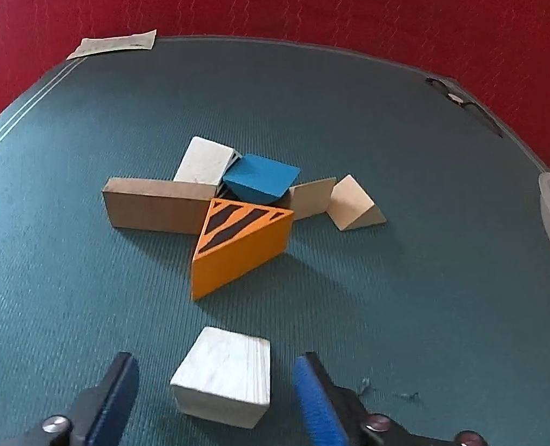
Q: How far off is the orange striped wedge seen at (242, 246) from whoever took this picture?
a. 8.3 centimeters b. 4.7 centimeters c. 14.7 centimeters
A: c
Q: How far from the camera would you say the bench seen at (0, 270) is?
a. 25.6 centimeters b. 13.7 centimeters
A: b
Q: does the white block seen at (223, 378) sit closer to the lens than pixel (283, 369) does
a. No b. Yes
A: b
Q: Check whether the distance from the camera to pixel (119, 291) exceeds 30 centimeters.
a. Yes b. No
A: b
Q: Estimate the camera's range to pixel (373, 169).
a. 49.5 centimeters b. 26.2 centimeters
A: b
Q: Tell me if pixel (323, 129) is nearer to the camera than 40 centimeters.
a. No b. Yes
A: b
